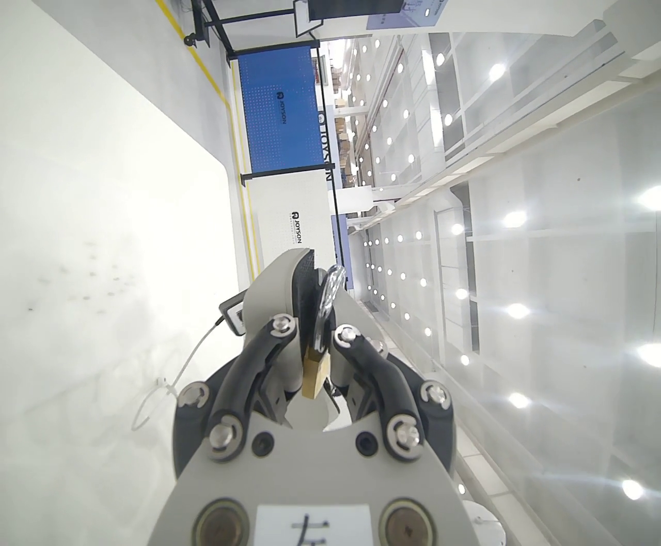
i need the depth for pixel (428, 157)
[A] 1413 centimeters
[B] 3037 centimeters
[C] 306 centimeters
[D] 657 centimeters
D
i need the depth for pixel (299, 83)
[A] 2673 centimeters
[B] 1233 centimeters
[C] 569 centimeters
[D] 263 centimeters
D
i need the depth for pixel (516, 463)
[A] 1229 centimeters
[B] 578 centimeters
B
